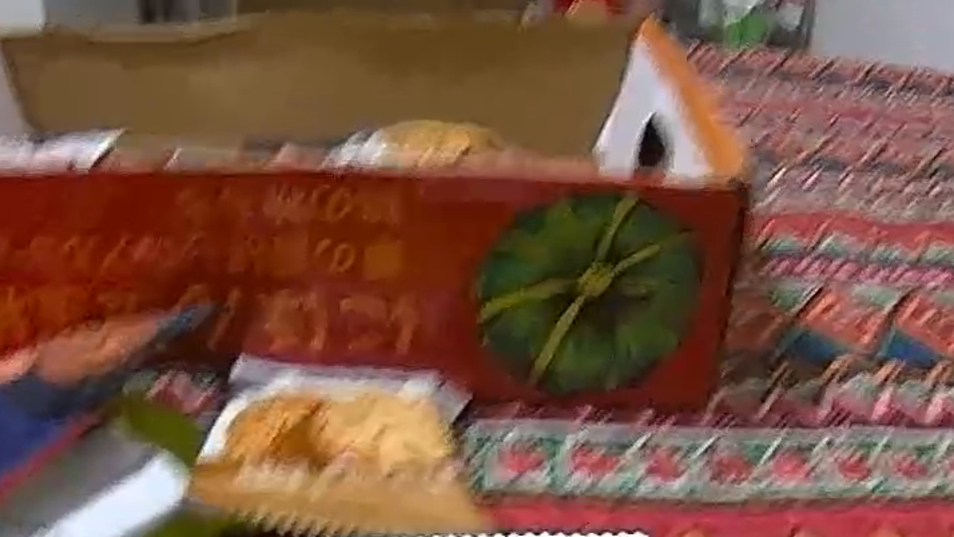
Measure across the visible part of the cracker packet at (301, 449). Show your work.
True span ≈ 5.6 cm
Edge pixels: (206, 441), (461, 464)
Apparent span = √((461 - 206)² + (464 - 441)²) = 256 px
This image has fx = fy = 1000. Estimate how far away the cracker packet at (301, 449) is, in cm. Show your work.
Distance from the camera = focal length · true span / apparent span = 1000 · 5.6 / 256 = 21.9 cm
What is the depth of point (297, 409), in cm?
23.1
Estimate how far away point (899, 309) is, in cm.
33.8
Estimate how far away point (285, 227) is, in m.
0.247
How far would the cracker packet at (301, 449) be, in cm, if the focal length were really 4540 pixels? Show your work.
Distance from the camera = focal length · true span / apparent span = 4540 · 5.6 / 256 = 99.3 cm
